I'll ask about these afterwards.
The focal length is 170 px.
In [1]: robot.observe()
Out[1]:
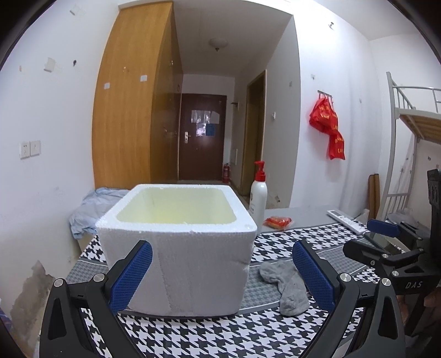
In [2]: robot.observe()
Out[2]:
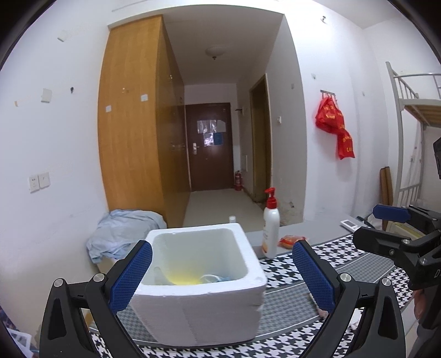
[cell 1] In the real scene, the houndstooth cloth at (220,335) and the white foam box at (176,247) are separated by 15.5 cm, point to point.
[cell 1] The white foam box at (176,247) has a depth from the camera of 16.0 cm.
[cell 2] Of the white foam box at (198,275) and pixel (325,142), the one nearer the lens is the white foam box at (198,275).
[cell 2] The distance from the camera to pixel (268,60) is 163.3 cm.
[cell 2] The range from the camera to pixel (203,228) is 31.7 cm.
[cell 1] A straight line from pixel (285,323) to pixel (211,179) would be 390.0 cm long.
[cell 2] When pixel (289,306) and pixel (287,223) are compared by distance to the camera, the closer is pixel (289,306).
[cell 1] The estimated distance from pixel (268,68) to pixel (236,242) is 236.8 cm.
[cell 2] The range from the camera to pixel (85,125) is 95.3 cm.
